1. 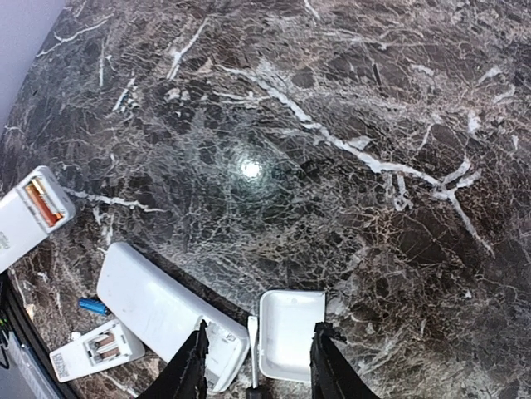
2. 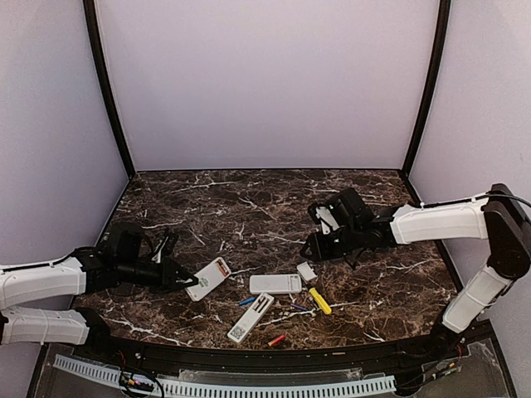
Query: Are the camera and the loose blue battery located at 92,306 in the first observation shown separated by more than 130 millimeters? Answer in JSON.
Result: {"value": true}
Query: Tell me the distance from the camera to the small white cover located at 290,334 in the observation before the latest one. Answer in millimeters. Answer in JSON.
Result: {"value_mm": 154}
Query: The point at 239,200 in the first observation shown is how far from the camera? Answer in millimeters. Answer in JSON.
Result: {"value_mm": 182}
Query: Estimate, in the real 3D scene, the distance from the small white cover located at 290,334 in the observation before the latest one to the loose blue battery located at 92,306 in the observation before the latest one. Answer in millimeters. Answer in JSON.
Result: {"value_mm": 178}
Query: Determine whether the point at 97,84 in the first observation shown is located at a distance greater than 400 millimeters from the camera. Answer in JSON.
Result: {"value": false}
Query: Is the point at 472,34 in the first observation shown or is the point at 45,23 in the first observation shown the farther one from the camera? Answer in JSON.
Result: {"value": "point at 45,23 in the first observation shown"}
